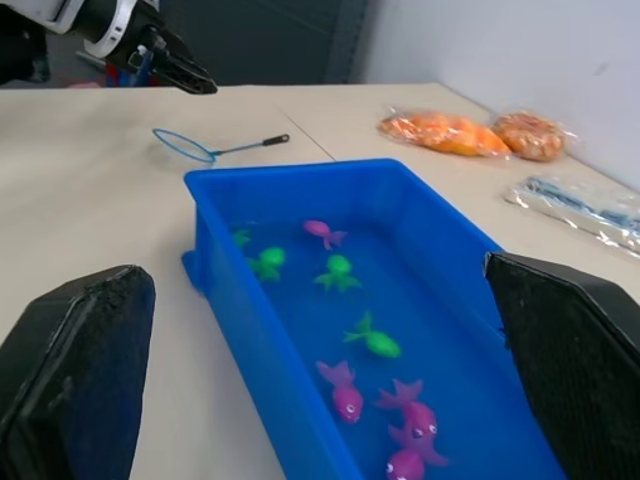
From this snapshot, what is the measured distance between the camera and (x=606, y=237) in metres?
0.569

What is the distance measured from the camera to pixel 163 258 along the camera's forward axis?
14.66 inches

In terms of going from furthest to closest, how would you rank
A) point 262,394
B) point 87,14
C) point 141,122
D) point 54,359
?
point 141,122, point 87,14, point 262,394, point 54,359

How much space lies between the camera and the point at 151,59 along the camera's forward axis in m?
0.426

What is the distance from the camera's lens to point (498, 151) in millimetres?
699

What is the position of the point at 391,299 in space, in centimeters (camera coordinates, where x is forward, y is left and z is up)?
(37.9, -5.3, -4.5)

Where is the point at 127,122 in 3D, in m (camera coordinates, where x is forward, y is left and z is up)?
(0.536, 0.215, 0.131)

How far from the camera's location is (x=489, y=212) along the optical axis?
562 mm

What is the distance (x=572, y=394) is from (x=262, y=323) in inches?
7.54

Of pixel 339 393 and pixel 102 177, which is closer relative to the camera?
pixel 339 393

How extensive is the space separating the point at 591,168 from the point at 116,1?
645 millimetres

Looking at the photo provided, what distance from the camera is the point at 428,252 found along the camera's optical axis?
1.292 feet

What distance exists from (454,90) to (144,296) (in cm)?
87.6

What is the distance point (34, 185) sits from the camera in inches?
16.35

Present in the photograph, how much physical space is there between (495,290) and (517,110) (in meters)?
0.776

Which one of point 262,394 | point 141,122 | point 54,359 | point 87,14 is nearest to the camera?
point 54,359

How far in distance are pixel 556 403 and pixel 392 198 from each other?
352 millimetres

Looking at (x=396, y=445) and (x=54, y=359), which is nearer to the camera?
(x=54, y=359)

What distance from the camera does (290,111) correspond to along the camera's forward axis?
2.193 feet

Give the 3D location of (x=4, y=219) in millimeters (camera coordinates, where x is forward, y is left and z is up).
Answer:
(378, 255, 16)

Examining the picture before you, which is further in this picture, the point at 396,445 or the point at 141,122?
the point at 141,122

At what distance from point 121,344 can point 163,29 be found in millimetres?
417

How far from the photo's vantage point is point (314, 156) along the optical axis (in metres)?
0.580
